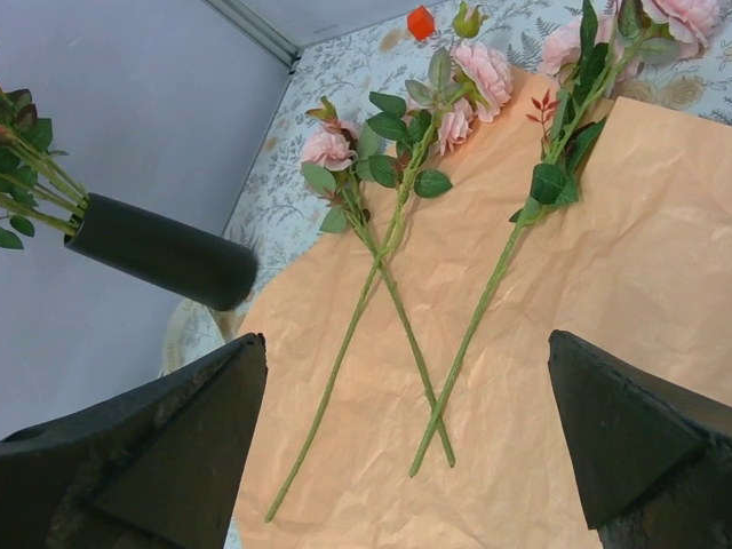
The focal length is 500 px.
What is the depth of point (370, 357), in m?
0.482
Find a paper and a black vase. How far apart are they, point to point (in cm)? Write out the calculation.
Paper: pixel (709, 268), depth ≈ 29.2 cm
Black vase: pixel (170, 254), depth ≈ 60.6 cm
Offset in the image plane ≈ 47.3 cm
Depth offset = 60.6 − 29.2 = 31.4 cm
Distance = √(offset in the image plane² + depth offset²) = √(47.3² + 31.4²) = 56.8 cm
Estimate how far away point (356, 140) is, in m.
0.594
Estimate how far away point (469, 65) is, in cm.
45.1
